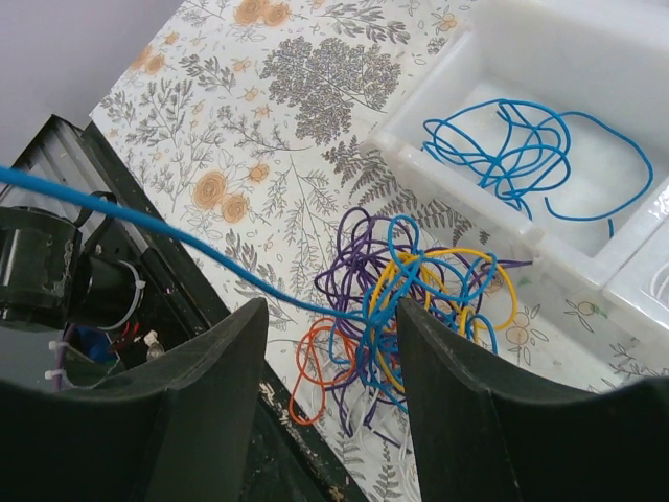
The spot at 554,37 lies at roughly 230 millimeters from the camera.
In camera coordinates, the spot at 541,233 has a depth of 189 millimeters.
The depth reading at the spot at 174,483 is 67 millimeters.
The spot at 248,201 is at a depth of 371 millimeters.
